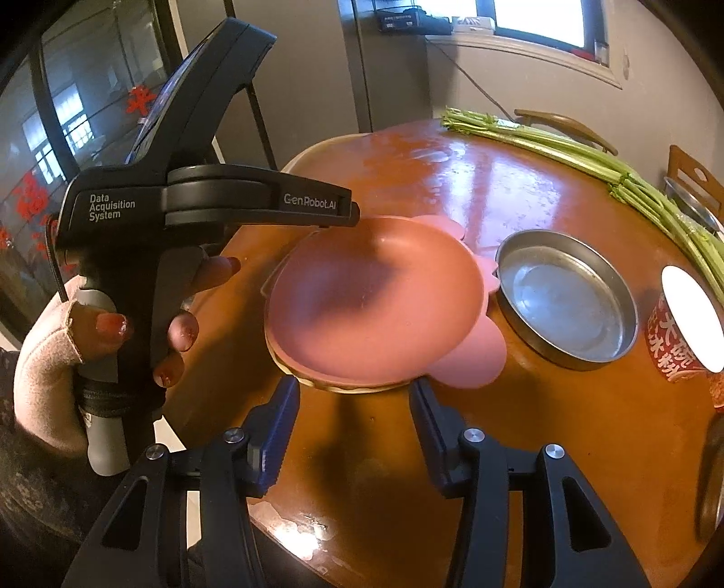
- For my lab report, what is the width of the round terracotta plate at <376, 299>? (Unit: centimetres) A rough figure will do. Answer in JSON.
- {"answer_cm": 14}
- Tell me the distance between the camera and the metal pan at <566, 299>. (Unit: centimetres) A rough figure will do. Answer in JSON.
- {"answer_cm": 18}
